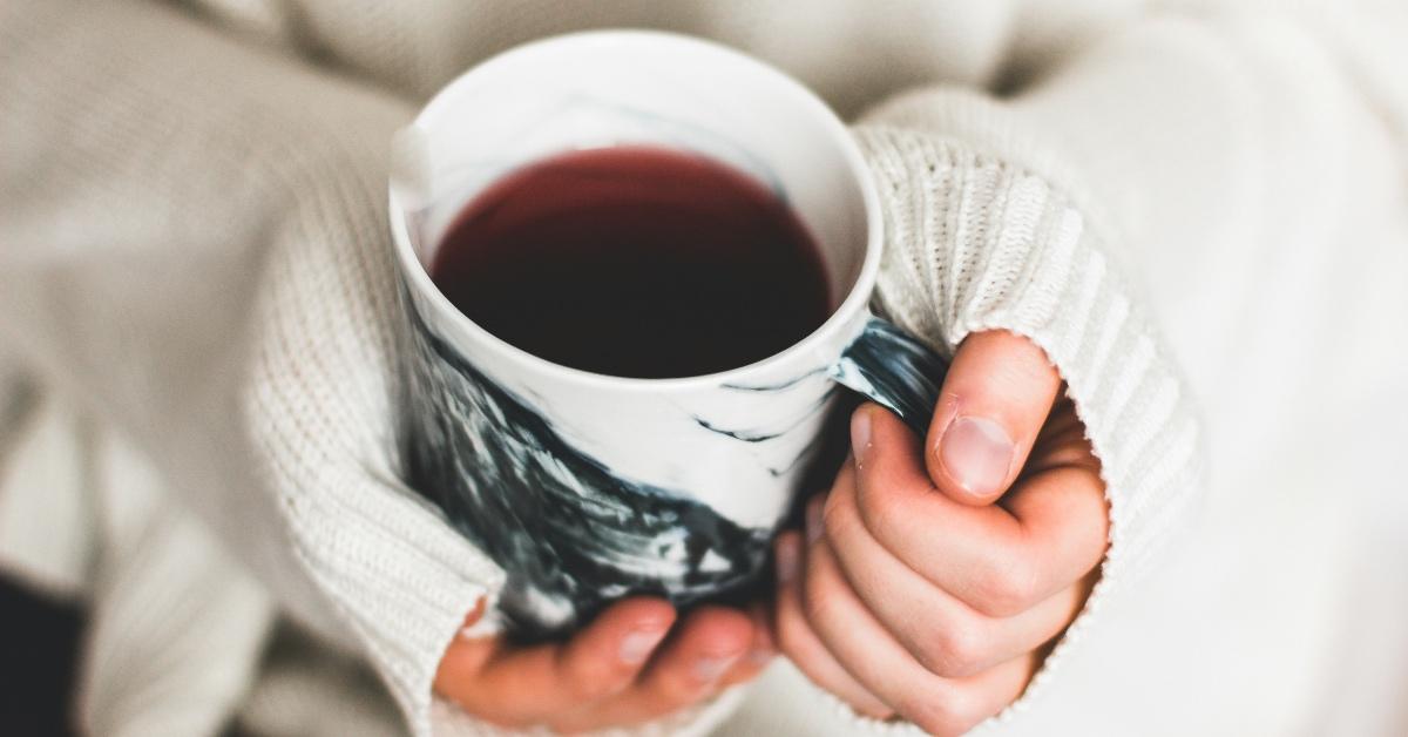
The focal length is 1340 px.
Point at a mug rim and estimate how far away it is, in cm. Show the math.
Pixel: (696, 380)
Edges: (392, 224), (878, 216)
Span in pixels = sqrt((878 - 392)**2 + (224 - 216)**2) = 486 px
Physical span ~ 8.2 cm
Depth = focal length * physical span / span in pixels = 1340 * 8.2 / 486 = 22.6 cm
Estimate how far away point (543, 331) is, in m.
0.25
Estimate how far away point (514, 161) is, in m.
0.28
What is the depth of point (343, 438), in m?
0.28
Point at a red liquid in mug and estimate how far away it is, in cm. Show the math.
Pixel: (634, 265)
Edges: (439, 248), (825, 279)
Span in pixels = sqrt((825 - 439)**2 + (279 - 248)**2) = 387 px
Physical span ~ 7.7 cm
Depth = focal length * physical span / span in pixels = 1340 * 7.7 / 387 = 26.7 cm
